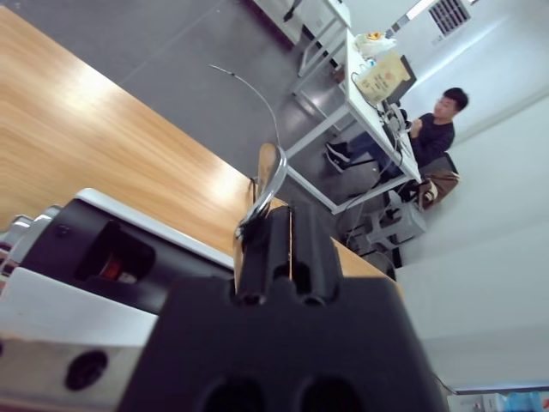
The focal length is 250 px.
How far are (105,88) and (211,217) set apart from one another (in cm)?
28.2

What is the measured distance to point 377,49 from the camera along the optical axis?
2.296 m

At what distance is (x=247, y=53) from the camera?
2.452 metres

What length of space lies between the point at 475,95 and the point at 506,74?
380mm

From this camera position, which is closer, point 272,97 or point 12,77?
point 12,77

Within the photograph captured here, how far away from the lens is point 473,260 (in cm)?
219.7

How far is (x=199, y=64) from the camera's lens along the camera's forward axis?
6.144ft

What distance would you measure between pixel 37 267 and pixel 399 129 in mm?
2116

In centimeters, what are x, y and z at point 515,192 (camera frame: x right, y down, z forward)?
(208.0, -22.7, 223.7)

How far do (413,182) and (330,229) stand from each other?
3.669ft

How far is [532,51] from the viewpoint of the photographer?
9.252 ft

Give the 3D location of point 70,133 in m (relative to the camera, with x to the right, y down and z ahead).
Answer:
(-0.308, -0.123, 0.366)

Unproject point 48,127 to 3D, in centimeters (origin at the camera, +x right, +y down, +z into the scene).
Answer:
(-32.6, -12.7, 34.8)

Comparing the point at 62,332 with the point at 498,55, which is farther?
the point at 498,55

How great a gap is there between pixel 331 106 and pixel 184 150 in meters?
3.244

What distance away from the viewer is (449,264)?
7.599ft

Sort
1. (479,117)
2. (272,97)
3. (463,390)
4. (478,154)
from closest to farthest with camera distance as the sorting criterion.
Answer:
1. (463,390)
2. (272,97)
3. (478,154)
4. (479,117)

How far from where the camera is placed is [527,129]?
2.461 metres

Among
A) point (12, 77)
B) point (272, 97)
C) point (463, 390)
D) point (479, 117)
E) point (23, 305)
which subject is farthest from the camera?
point (479, 117)

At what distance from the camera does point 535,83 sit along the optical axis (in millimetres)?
2624

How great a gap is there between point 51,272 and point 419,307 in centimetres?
270.1

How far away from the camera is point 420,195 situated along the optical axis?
2.545m

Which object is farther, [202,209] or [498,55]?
[498,55]
